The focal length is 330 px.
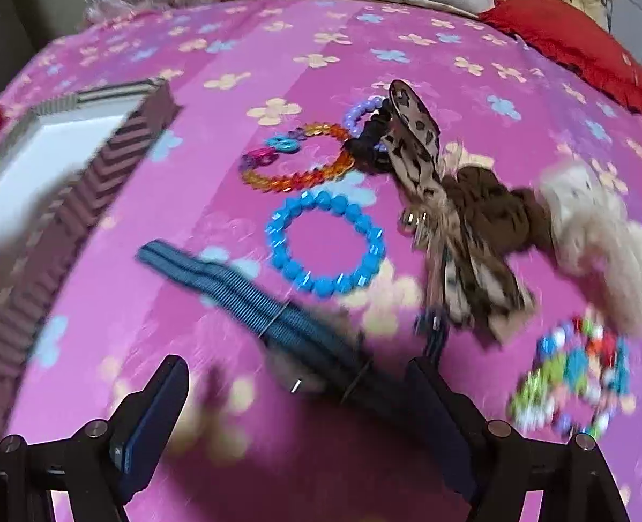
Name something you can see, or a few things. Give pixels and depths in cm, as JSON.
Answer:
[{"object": "flowered purple bed sheet", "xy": [342, 28], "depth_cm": 35.2}, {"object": "ribbed blue headband", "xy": [234, 290], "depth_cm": 14.7}]

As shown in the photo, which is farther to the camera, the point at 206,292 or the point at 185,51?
the point at 185,51

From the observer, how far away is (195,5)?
529 mm

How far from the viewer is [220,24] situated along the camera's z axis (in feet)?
1.280

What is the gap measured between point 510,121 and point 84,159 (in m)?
0.374

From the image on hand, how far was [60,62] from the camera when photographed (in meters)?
0.406

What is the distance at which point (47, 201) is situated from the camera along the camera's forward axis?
200 millimetres

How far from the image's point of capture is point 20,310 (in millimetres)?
128

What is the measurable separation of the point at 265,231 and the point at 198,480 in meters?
0.127

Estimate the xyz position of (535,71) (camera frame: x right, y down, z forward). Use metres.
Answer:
(0.285, -0.246, 0.310)

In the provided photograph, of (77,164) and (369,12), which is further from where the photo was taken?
(369,12)

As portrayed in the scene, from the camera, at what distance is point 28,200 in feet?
0.672

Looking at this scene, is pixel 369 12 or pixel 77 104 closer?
pixel 77 104

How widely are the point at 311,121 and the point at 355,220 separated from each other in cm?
10.1

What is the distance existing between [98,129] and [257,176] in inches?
7.69

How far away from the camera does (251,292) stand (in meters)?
0.147

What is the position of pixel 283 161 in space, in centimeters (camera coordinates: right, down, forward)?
(-2.4, -6.5, 20.8)

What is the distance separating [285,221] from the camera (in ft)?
0.578
